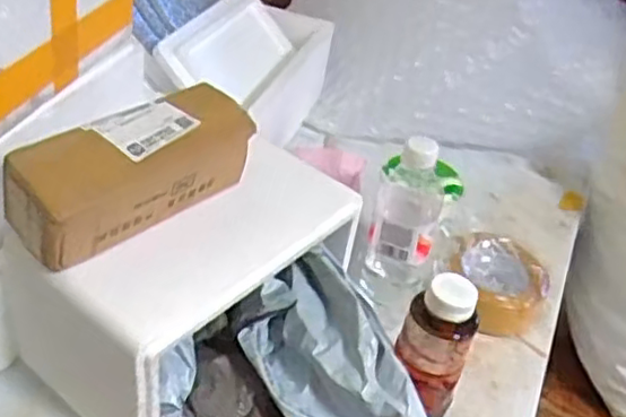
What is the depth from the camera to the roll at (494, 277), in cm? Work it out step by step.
Edge pixels: (496, 234), (496, 336)
Real span across the line of sight ≈ 11.4 cm
Span in pixels = 336 − 234 = 102 px
Focal length ≈ 740 px
Distance from the camera = focal length × real span ÷ span in pixels = 740 × 11.4 ÷ 102 = 82.7 cm
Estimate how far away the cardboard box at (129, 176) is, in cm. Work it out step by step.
Edge pixels: (8, 221), (255, 123)
Real span across the line of sight ≈ 22.3 cm
Span in pixels = √((255 − 8)² + (221 − 123)²) = 266 px
Distance from the camera = focal length × real span ÷ span in pixels = 740 × 22.3 ÷ 266 = 62.0 cm
